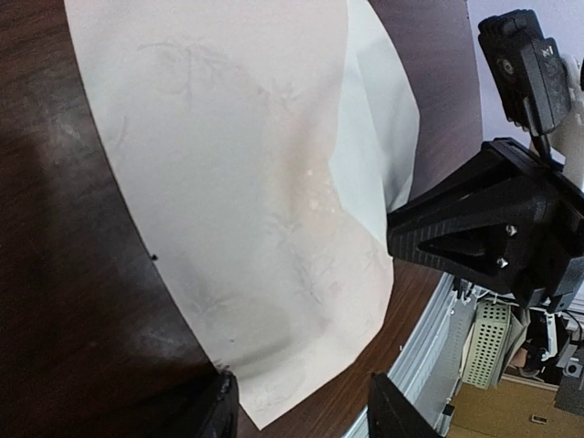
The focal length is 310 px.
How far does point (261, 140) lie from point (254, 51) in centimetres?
2.9

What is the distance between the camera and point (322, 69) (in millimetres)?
109

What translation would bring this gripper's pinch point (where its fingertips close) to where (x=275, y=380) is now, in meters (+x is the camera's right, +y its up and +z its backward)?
(-0.011, -0.007, -0.019)

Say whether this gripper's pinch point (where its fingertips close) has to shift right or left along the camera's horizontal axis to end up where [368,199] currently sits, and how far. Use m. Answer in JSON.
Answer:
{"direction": "right", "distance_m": 0.031}

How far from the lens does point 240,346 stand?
3.80 inches

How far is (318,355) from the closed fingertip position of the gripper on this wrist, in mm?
41

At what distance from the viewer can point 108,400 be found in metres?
0.06

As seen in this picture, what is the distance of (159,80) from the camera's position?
0.06 m

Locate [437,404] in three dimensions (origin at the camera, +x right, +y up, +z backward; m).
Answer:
(0.267, -0.343, -0.491)

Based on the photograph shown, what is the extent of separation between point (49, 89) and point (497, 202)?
0.16 metres

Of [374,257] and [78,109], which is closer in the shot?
[78,109]

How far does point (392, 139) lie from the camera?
0.515 ft

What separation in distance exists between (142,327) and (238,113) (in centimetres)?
6.5

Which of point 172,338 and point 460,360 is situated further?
point 460,360

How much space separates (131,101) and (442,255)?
0.15m

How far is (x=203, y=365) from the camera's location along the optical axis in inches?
3.36

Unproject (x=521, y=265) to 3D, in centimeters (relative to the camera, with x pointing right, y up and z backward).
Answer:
(11.6, -1.9, -13.2)

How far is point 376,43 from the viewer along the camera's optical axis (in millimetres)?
137

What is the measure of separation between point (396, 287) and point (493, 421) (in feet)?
8.92

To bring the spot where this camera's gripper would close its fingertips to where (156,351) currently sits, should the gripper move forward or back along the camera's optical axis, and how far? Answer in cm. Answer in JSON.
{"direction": "back", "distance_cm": 2.0}

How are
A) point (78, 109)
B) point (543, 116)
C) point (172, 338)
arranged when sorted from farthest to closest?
point (543, 116), point (172, 338), point (78, 109)

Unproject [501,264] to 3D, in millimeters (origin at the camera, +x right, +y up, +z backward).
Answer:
(106, -19, -138)

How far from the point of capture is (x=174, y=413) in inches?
3.03

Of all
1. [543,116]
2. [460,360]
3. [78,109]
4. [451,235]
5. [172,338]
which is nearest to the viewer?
[78,109]

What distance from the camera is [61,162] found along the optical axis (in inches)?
1.99

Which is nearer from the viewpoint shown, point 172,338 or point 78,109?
point 78,109
